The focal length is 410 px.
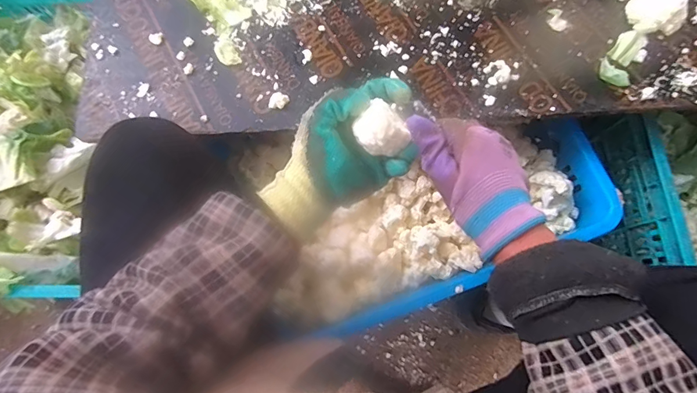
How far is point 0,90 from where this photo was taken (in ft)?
2.147

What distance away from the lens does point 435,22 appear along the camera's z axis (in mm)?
541

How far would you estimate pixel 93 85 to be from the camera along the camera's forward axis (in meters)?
0.542

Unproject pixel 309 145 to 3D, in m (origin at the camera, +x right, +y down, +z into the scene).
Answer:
(-0.036, -0.048, 0.378)

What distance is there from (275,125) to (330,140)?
161 millimetres

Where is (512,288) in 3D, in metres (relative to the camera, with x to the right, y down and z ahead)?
(0.126, 0.070, 0.312)

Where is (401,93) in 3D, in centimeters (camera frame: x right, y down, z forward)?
(5.2, -10.0, 39.7)

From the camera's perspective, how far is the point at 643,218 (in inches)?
24.96

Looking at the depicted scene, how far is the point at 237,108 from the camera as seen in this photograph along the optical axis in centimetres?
52.0

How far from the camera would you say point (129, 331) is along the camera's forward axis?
29.9 cm

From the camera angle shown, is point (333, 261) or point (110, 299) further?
point (333, 261)

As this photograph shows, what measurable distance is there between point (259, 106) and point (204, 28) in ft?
0.470

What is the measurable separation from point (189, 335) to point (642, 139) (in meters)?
0.666

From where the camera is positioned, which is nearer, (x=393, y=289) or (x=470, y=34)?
(x=470, y=34)

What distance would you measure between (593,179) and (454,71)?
26.9cm

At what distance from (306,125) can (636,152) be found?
1.798 ft

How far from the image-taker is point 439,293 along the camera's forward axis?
54.1 cm

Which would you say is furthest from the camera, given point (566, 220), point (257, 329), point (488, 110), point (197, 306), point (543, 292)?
point (566, 220)

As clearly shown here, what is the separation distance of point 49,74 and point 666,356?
895 millimetres

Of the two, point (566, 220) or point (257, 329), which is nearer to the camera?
point (257, 329)

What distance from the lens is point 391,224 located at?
58.1 cm

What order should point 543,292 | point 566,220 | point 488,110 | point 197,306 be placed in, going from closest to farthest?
point 543,292 < point 197,306 < point 488,110 < point 566,220

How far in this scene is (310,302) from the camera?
56.2 centimetres
